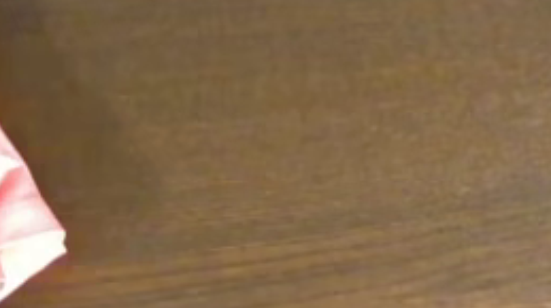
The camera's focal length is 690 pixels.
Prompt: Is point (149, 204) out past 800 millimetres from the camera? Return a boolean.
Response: false

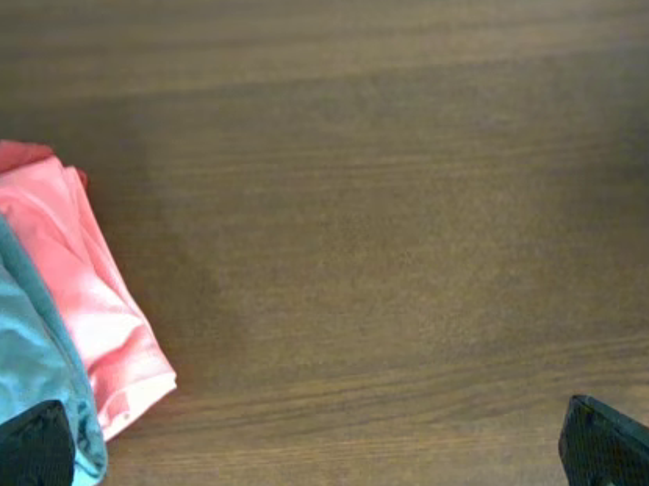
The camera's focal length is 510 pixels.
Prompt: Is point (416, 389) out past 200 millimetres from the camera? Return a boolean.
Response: true

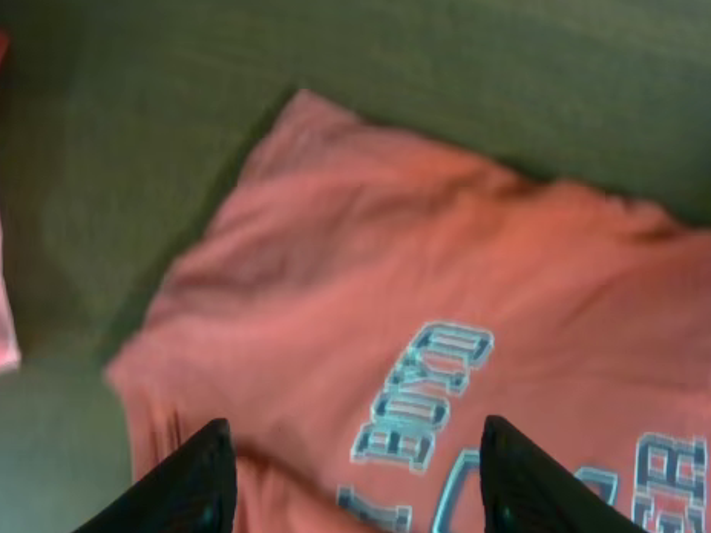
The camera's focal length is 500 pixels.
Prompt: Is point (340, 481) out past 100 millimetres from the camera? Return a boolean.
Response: true

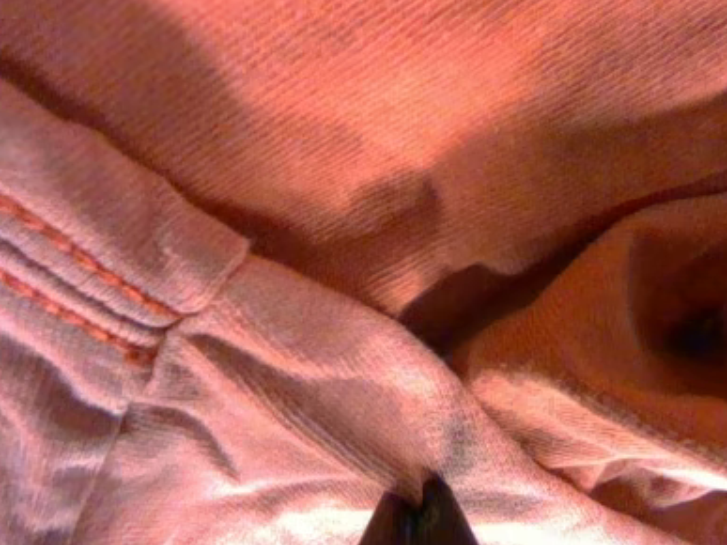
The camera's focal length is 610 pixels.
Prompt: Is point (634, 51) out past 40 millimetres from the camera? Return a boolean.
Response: true

